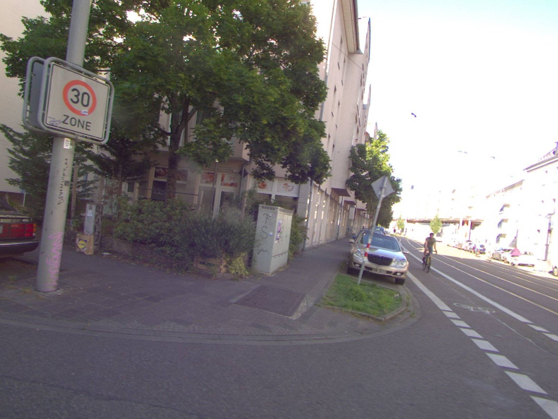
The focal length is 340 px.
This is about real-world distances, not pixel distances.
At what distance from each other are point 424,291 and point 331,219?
15.8 m

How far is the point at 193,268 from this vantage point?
7450 millimetres

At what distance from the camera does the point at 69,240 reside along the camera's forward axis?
878 centimetres

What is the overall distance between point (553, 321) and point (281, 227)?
6.78m

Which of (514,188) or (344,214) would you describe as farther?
(514,188)

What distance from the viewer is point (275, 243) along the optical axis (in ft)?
28.0

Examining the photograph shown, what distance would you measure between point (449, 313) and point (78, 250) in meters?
8.54

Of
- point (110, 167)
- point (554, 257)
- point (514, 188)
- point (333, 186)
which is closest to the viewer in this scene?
point (110, 167)

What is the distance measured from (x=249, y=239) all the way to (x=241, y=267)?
0.65 meters

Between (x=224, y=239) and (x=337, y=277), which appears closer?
(x=224, y=239)

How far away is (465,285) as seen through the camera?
1298 centimetres

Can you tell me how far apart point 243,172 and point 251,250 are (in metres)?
9.41

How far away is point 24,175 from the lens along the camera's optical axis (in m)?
9.43

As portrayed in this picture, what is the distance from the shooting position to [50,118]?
15.6ft

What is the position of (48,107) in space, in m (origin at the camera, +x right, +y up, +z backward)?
(-3.20, 1.36, -4.76)

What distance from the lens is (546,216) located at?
36.2m

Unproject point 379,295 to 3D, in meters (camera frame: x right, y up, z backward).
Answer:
(2.42, -2.01, -8.31)

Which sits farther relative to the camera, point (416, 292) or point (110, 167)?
point (110, 167)

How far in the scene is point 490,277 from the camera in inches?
686

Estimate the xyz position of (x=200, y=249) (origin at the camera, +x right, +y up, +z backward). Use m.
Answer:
(-1.66, -0.82, -7.16)

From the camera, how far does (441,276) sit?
15.1 meters

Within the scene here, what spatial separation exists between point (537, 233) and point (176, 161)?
4163cm

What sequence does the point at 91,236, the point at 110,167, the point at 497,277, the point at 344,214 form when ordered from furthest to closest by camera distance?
the point at 344,214 > the point at 497,277 > the point at 110,167 > the point at 91,236
